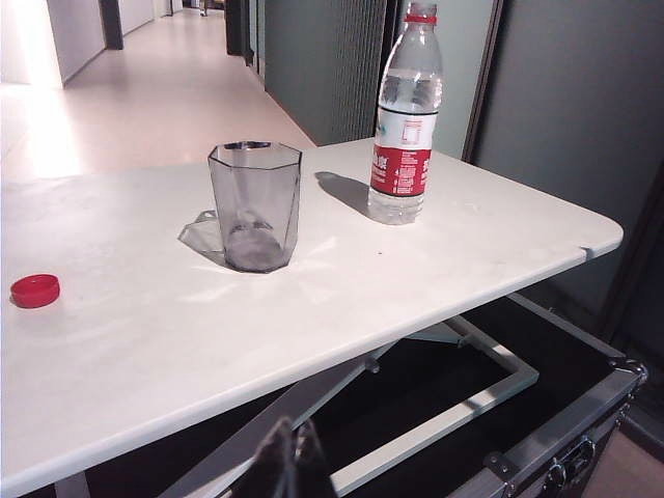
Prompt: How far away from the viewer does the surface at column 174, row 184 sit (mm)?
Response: Around 608 millimeters.

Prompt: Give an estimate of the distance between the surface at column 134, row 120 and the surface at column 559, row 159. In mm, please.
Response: ~3279 millimeters

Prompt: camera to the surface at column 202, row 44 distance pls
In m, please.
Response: Close to 7.491 meters.

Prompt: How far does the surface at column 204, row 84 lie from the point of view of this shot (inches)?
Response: It's 198.0 inches away.

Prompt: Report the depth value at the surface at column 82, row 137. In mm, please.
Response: Maybe 3198 millimeters.

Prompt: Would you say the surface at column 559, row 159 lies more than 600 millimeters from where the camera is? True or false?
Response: True

